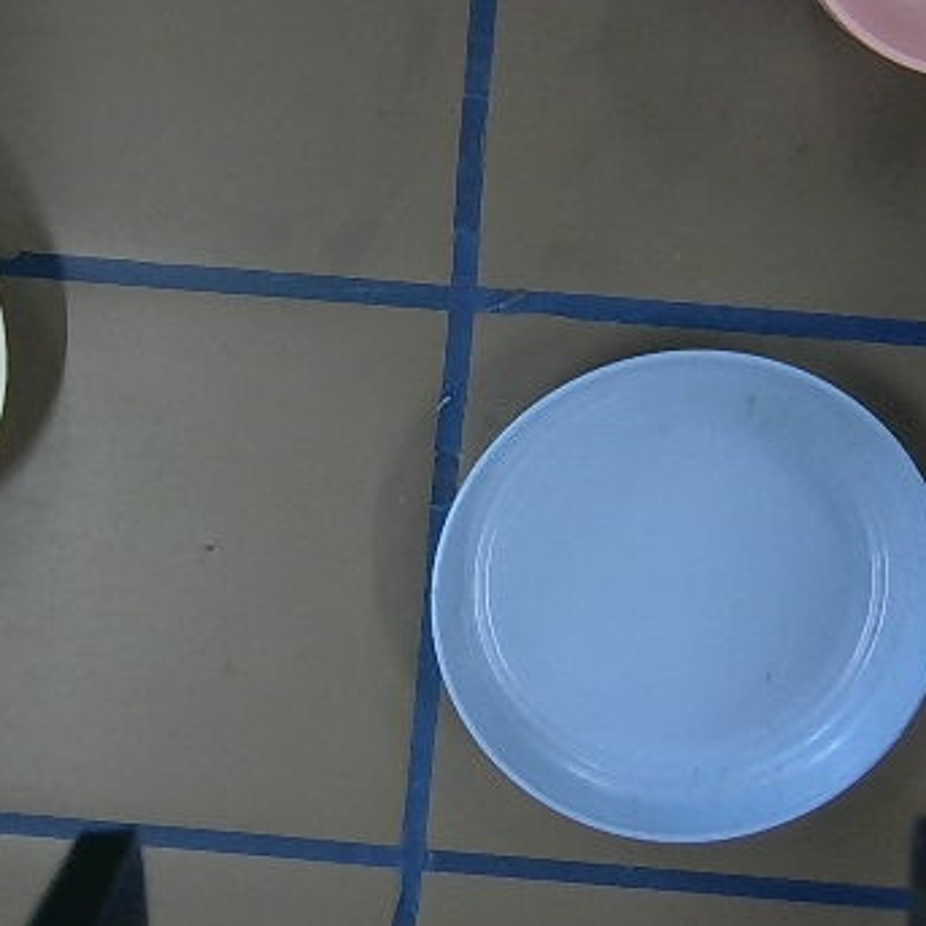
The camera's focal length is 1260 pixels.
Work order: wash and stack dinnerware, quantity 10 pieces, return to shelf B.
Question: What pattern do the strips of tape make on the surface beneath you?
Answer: A grid of crossing lines

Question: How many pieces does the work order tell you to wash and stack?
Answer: 10 pieces

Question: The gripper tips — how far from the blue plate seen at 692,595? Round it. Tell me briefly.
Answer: 36cm from the fingertips.

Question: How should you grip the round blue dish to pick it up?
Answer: Gently, by its rim

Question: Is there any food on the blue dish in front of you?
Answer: No, it's empty

